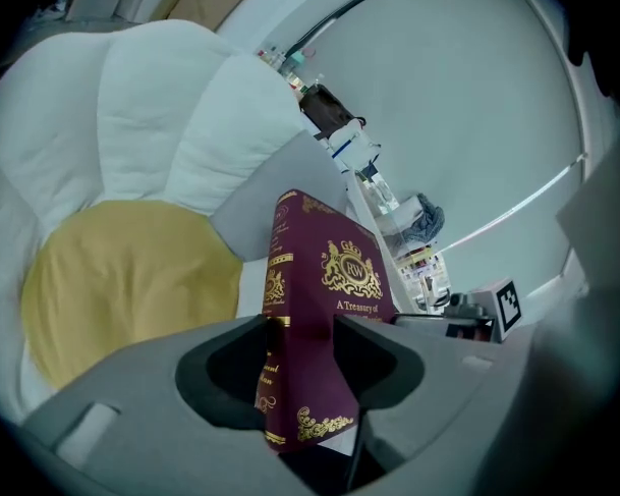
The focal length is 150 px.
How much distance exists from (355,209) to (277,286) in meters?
0.293

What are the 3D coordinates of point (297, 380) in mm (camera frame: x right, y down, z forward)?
(-8, 91, 87)

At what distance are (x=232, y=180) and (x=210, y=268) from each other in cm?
17.4

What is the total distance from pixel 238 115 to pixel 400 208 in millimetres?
1024

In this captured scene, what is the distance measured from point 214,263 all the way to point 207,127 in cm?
24.6

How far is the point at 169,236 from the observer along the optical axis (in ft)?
0.713

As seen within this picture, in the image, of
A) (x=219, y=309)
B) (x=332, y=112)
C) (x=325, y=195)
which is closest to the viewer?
(x=219, y=309)

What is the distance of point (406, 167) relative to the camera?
77.1cm

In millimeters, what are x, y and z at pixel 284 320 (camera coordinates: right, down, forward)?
(-17, 49, 97)

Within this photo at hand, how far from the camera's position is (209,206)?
0.264m

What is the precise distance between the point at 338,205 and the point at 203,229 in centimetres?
29.5

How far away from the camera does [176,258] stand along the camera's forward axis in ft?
0.724

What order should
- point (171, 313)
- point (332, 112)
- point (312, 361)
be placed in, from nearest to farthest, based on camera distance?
1. point (312, 361)
2. point (171, 313)
3. point (332, 112)

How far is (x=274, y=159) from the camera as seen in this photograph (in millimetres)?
261

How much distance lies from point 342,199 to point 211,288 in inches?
13.16

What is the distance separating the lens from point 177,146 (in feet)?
0.563

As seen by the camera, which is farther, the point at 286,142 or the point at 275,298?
the point at 286,142

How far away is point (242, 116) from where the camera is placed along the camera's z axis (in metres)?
0.196

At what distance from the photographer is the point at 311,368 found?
9.5 cm

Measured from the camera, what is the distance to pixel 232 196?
0.273m

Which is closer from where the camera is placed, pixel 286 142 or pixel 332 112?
pixel 286 142

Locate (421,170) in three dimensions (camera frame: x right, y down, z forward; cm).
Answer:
(68.0, -46.3, 74.9)

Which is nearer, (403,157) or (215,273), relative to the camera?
(215,273)
